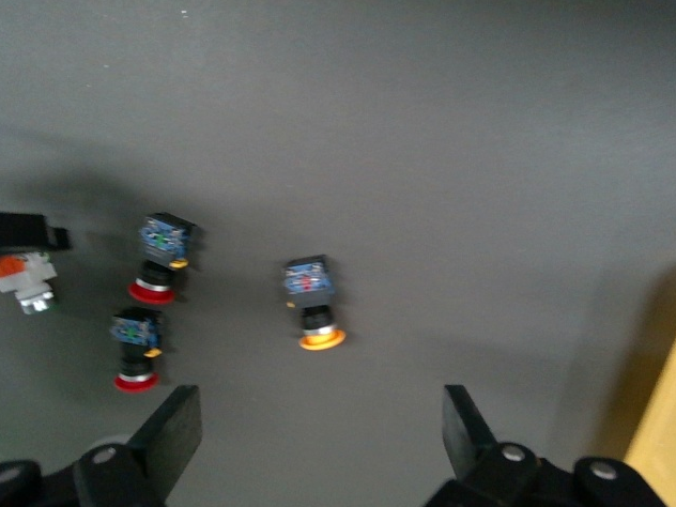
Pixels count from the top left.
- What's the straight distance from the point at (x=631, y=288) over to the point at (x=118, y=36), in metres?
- 0.48 metres.
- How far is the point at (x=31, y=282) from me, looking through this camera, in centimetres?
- 40 centimetres.
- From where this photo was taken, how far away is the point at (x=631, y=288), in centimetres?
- 34 centimetres.
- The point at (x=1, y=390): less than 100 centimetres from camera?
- Yes.
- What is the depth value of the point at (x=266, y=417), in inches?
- 17 inches.
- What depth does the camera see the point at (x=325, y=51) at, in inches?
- 13 inches.
